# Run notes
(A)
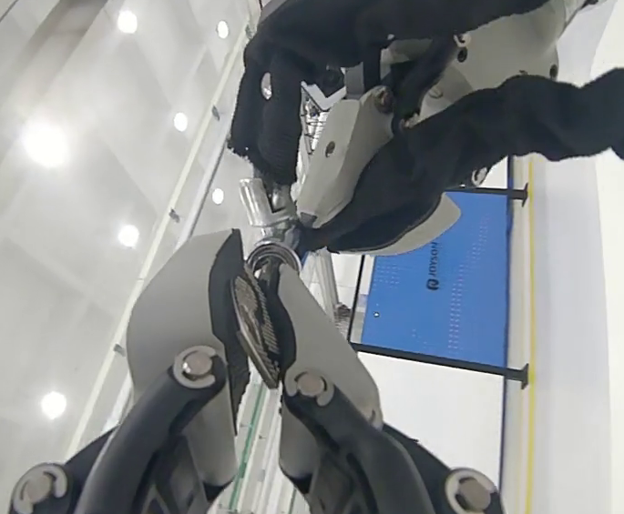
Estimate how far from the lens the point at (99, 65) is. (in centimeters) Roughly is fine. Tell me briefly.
Estimated at 451 cm.
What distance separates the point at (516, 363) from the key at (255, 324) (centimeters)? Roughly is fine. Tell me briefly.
Roughly 324 cm.
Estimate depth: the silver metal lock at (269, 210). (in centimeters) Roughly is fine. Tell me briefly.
That's 16 cm.
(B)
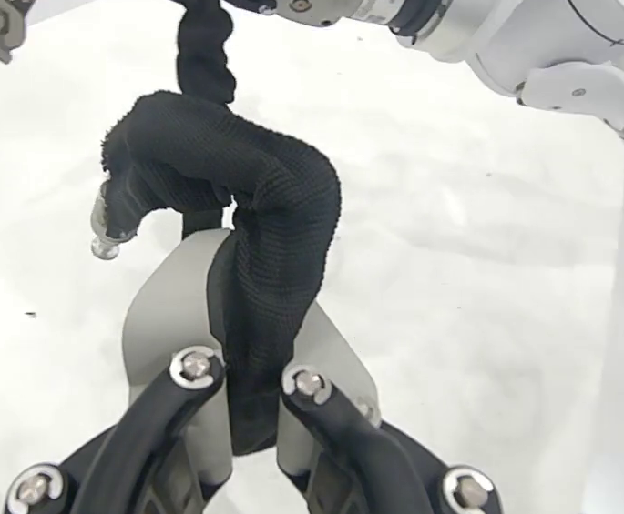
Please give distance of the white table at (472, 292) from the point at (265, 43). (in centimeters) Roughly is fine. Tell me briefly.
Straight line: 35 cm.
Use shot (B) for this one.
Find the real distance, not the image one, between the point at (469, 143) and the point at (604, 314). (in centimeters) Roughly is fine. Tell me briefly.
It comes to 21 cm.
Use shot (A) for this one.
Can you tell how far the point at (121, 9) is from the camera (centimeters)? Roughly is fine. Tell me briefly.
Around 476 cm.
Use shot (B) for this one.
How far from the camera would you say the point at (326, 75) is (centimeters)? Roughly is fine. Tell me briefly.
It's 49 cm away.
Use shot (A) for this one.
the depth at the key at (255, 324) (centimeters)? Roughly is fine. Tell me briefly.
Close to 11 cm.
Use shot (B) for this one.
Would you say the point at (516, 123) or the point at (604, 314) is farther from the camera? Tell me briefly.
It would be the point at (516, 123).
